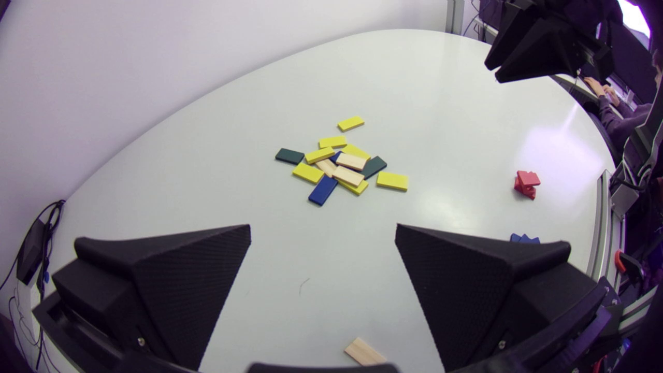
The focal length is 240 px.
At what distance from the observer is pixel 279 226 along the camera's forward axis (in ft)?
0.931

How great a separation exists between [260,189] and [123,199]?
32.0cm

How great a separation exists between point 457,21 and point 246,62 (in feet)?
2.751

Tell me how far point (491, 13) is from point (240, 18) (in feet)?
4.217

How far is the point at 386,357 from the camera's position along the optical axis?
16.8 cm

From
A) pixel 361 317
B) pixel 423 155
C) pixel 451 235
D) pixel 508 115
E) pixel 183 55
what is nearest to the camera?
pixel 451 235

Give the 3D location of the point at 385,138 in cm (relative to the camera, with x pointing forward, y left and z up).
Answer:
(36.6, -10.2, 5.0)

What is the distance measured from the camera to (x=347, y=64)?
0.565m

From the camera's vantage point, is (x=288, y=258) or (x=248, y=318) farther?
(x=288, y=258)

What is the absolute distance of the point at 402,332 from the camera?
183 millimetres

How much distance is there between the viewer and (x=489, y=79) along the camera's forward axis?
1.582 feet

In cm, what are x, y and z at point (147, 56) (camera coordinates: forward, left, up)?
(41.9, 43.7, 28.5)

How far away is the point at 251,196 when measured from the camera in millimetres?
320

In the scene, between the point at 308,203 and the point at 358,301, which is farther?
the point at 308,203

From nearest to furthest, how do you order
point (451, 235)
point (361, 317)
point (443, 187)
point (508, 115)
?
point (451, 235), point (361, 317), point (443, 187), point (508, 115)

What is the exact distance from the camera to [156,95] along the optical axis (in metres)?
0.493

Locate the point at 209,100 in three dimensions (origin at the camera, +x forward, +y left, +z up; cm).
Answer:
(54.0, 28.9, 17.7)

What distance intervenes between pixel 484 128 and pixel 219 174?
47.4cm

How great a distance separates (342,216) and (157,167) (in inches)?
14.93

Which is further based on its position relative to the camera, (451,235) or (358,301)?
(358,301)

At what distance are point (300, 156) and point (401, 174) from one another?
0.150m

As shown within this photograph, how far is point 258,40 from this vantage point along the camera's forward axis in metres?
0.588

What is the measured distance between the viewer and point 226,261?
0.082 metres
